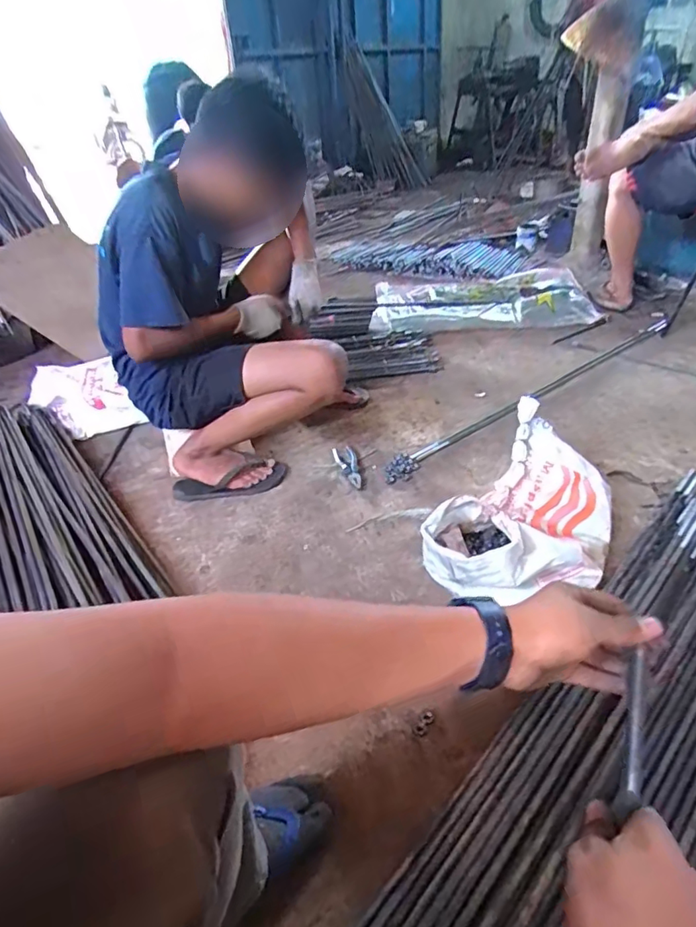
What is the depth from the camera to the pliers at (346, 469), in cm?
128.0
